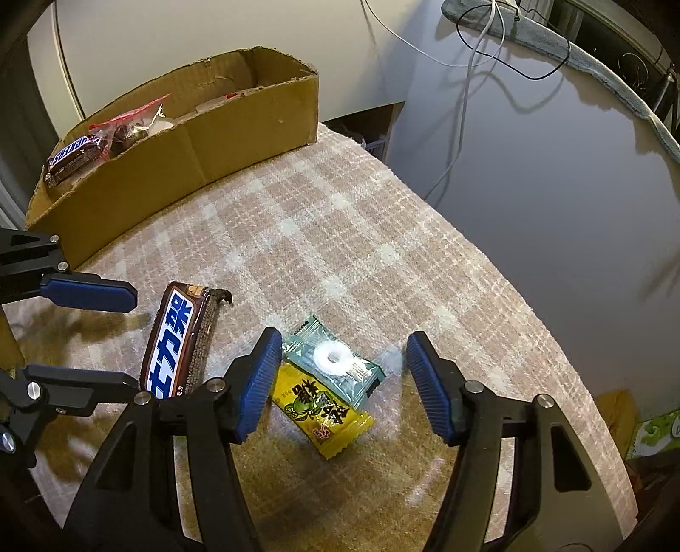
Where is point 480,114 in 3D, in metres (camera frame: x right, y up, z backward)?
(0.284, 0.313, -0.411)

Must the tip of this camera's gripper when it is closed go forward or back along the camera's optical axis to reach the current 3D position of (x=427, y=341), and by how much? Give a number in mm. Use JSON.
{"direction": "back", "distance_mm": 25}

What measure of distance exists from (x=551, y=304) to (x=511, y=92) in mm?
477

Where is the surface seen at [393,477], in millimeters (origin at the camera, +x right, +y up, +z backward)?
(25, -99, -92)

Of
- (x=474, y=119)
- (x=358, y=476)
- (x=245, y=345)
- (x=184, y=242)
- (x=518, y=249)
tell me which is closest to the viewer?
(x=358, y=476)

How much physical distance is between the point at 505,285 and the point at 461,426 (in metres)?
0.121

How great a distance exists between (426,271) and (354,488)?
0.124m

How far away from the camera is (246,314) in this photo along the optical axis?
12.8 cm

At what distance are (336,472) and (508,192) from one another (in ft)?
1.871

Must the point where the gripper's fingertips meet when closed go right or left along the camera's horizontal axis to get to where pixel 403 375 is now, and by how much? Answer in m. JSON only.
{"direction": "right", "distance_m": 0.029}

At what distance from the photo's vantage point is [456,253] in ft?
0.516

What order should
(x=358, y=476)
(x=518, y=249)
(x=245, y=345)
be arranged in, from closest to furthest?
(x=358, y=476) < (x=245, y=345) < (x=518, y=249)

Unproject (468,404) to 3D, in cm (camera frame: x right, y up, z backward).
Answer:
(4.0, -4.3, -6.7)

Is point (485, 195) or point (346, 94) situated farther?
point (485, 195)

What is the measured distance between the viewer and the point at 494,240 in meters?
0.548

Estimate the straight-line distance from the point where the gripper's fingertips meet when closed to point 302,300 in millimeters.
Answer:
29

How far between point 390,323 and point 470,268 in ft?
0.219

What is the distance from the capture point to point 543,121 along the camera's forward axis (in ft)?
1.017

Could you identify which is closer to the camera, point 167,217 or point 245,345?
point 245,345

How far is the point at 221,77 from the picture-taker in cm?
22.3

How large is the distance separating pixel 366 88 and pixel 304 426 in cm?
56.2

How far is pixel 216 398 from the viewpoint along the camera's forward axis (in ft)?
0.218

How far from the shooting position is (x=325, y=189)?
0.174 metres

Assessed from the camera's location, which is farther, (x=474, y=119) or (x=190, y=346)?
(x=474, y=119)

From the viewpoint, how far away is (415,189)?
0.684 meters

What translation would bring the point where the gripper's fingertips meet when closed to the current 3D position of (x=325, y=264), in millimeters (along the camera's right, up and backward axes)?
(-10, 38, -17)

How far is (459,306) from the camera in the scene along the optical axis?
138mm
